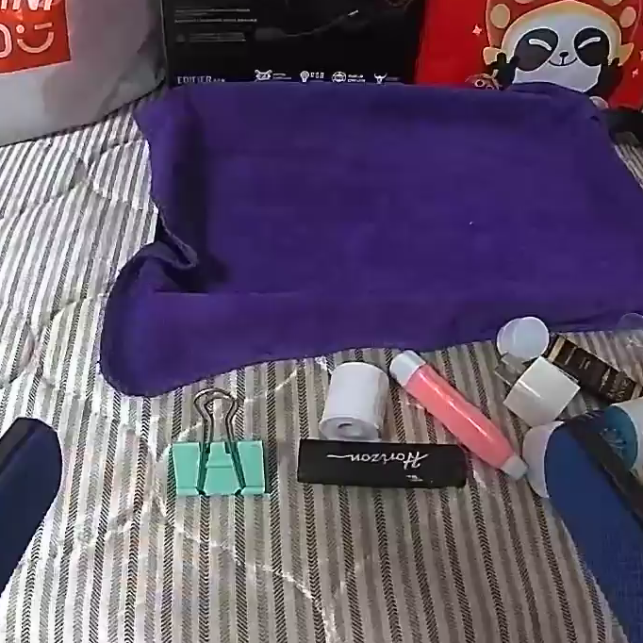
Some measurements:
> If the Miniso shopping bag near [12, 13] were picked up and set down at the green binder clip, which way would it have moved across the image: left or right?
Right
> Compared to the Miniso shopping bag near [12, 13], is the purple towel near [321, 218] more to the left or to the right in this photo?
Right
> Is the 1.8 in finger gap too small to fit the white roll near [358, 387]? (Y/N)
N
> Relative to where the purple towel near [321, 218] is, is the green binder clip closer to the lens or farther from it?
Closer
